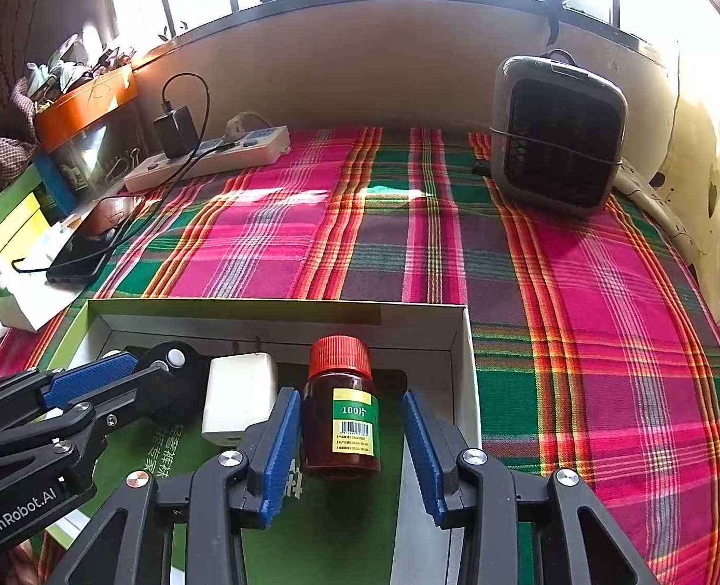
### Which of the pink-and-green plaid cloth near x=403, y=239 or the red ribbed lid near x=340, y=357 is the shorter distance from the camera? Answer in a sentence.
The red ribbed lid is nearer the lens.

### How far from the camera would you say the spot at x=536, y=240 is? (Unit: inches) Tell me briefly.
8.4 inches or so.

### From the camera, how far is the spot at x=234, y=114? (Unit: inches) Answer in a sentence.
That's 17.5 inches.

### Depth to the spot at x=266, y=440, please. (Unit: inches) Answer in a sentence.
The spot at x=266, y=440 sits about 3.3 inches away.

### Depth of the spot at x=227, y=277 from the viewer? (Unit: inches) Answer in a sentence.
It's about 8.3 inches away.

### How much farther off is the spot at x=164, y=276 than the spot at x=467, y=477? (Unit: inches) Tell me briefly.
5.8 inches farther.

